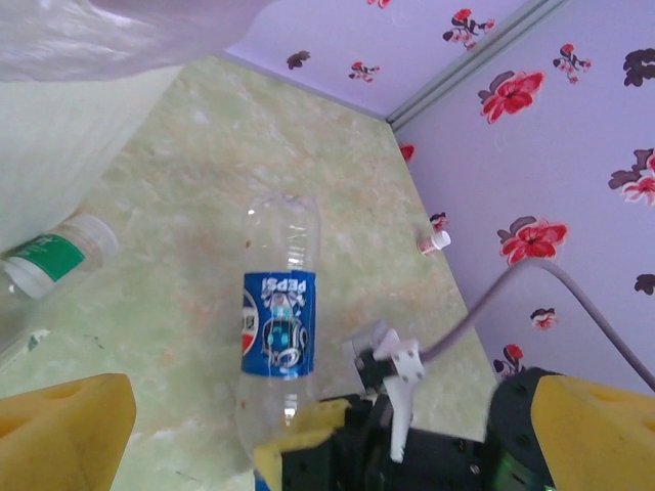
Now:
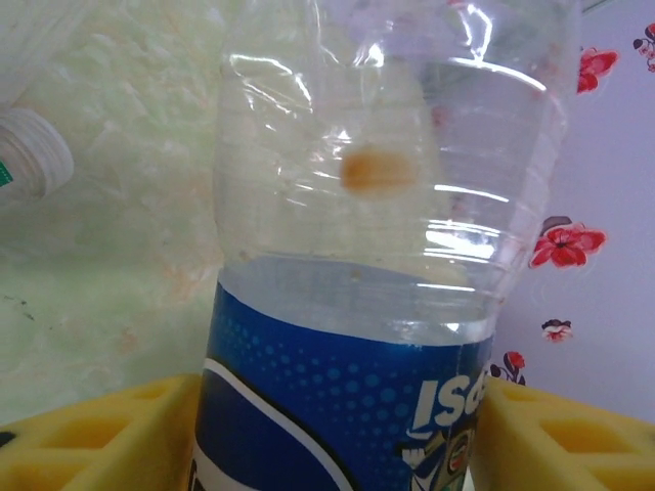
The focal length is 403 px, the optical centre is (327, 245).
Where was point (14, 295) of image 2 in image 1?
[89, 332]
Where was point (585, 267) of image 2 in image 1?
[556, 258]
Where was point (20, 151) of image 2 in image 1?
[86, 239]
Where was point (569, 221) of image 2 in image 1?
[534, 219]
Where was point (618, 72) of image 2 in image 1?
[547, 87]
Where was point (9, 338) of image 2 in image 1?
[89, 360]
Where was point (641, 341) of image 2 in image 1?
[616, 315]
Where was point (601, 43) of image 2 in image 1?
[528, 66]
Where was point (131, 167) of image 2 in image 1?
[153, 237]
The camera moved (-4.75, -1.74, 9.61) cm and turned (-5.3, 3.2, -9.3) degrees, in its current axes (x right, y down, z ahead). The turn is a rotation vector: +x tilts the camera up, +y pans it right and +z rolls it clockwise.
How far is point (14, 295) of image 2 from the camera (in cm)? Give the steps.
In image 1: (89, 332)
Lens distortion: small
Corrected for the turn = (89, 332) rotated by (5.3, -3.2, 9.3) degrees = (52, 254)
Disparity in y = 254 - 295 = -41 px
Pixels from centre = 254 - 245 = 9 px
Depth = (focal length * move down - pixels from centre * move ahead) / disparity = (403 * (-1.74) - 9 * 9.61) / (-41) = (-701.22 - 86.49) / (-41) = -787.71 / (-41) = 19.2 cm
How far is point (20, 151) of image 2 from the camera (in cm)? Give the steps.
In image 1: (86, 239)
Lens distortion: small
Corrected for the turn = (86, 239) rotated by (5.3, -3.2, 9.3) degrees = (59, 158)
Disparity in x = 59 - 20 = 39 px
Pixels from centre = 59 - 327 = -268 px
Depth = (focal length * move right - pixels from centre * move ahead) / disparity = (403 * (-4.75) - (-268) * 9.61) / 39 = (-1914.25 - (-2575.48)) / 39 = 661.23 / 39 = 17.0 cm
